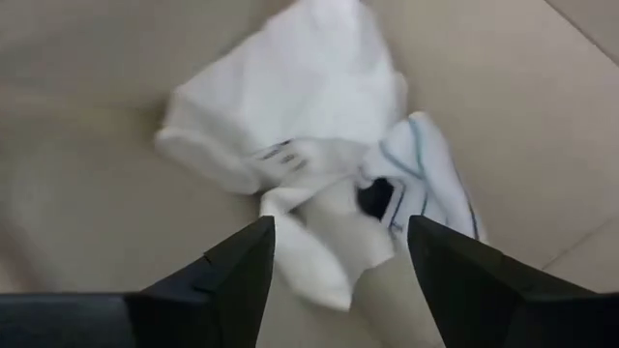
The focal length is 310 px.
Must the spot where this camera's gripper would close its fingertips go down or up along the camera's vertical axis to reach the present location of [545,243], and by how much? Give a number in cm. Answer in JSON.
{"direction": "down", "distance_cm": 3.1}

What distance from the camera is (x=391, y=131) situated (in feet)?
0.598

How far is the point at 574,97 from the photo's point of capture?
23.0 cm

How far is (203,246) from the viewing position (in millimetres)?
171

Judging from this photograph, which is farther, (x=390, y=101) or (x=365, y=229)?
(x=365, y=229)

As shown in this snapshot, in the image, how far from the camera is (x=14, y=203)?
0.354 feet

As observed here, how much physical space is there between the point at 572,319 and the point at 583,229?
0.244m

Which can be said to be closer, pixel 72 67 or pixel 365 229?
pixel 72 67

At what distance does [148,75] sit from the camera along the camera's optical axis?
0.176 meters

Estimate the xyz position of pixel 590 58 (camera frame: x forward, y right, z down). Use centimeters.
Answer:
(22.8, 20.4, -8.7)

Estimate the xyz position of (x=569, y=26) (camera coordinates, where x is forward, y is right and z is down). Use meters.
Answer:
(0.231, 0.191, -0.112)

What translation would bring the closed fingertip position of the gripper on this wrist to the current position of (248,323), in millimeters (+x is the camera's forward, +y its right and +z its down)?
(-32, -26, 17)

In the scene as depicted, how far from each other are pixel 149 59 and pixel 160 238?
3.75 inches

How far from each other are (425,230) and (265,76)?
6.40 inches

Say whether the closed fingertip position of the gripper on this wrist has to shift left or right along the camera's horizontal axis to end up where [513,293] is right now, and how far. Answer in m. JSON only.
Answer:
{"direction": "right", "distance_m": 0.027}

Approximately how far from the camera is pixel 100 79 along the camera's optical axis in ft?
0.502

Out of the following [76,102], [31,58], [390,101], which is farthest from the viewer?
[390,101]

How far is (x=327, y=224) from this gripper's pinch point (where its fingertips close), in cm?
10.2

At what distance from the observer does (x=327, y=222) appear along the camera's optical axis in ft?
0.693

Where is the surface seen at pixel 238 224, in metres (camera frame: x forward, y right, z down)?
(0.212, -0.050, 0.032)

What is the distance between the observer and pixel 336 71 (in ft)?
0.610

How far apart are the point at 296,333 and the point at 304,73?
156 mm

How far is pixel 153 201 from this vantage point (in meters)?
0.162

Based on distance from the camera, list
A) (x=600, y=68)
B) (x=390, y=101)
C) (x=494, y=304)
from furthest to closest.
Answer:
(x=600, y=68), (x=390, y=101), (x=494, y=304)

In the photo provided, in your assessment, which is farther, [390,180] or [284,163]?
[284,163]

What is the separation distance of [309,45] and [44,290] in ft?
0.552

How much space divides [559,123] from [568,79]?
33 millimetres
